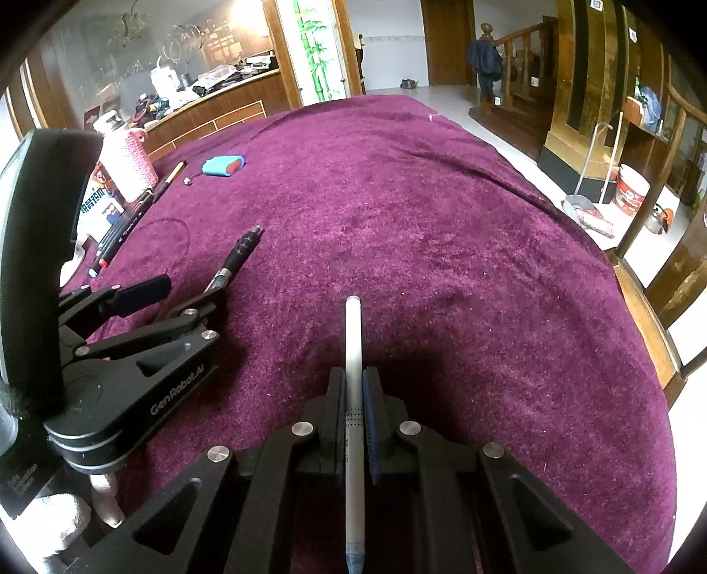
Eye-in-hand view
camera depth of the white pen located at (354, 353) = 5.0 in.
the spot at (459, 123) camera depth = 83.7 in.
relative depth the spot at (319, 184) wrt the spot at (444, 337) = 4.2 in.
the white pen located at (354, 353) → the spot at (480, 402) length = 2.6 in.
